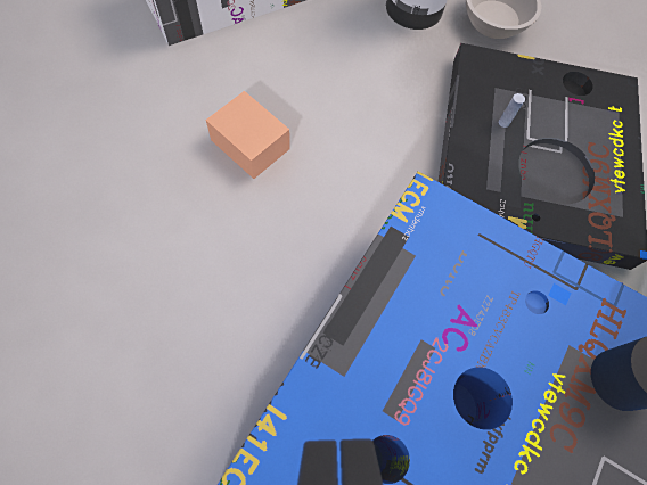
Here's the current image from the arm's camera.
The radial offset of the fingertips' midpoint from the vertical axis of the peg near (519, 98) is 24.8 centimeters.
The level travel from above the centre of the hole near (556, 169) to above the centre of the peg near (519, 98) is 4.8 centimeters.
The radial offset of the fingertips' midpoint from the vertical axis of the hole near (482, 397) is 7.7 centimeters.
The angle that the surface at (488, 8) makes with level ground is 0 degrees.
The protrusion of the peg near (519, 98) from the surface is 2.7 centimeters.
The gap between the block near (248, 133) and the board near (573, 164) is 10.5 centimeters.
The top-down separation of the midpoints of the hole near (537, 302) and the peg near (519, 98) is 14.6 centimeters.
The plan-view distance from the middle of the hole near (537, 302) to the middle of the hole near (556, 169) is 12.1 centimeters.
